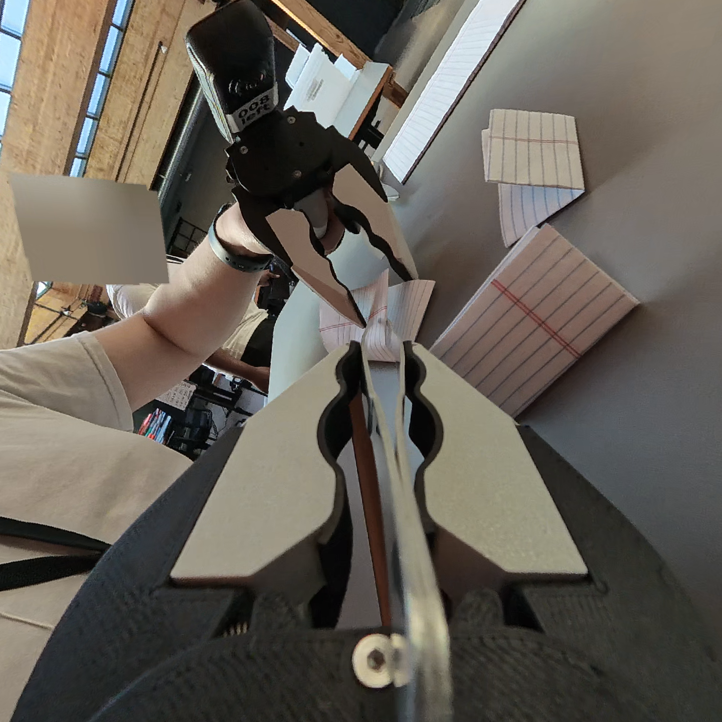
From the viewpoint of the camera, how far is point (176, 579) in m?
0.064

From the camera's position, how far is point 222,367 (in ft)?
6.516

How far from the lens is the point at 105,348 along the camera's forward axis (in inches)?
18.94

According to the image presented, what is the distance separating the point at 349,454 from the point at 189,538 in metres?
0.215

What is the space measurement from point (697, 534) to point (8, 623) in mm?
344

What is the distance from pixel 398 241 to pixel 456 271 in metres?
0.052

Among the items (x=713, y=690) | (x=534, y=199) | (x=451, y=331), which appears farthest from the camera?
(x=534, y=199)

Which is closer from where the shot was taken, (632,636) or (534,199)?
(632,636)

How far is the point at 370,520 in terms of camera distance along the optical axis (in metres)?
0.227

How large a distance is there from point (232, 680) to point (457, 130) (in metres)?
0.399

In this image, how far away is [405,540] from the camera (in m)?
0.069

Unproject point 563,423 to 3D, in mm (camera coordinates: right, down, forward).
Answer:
(77, 24, 146)

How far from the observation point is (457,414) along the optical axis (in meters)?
0.096

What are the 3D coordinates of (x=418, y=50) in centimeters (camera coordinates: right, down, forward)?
(69.9, -357.1, 482.3)

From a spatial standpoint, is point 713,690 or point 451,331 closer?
point 713,690

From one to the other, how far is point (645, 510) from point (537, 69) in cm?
29.7

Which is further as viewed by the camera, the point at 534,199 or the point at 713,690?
the point at 534,199

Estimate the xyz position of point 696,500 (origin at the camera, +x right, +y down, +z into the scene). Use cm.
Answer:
(9.1, 3.8, 10.2)

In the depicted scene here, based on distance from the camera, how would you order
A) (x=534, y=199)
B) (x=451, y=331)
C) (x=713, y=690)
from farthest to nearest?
(x=534, y=199) → (x=451, y=331) → (x=713, y=690)

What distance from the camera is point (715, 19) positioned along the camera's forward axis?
0.541 ft

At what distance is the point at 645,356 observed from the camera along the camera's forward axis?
0.130 meters

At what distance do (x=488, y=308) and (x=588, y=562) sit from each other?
10.8 centimetres

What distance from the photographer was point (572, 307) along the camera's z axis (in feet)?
0.478
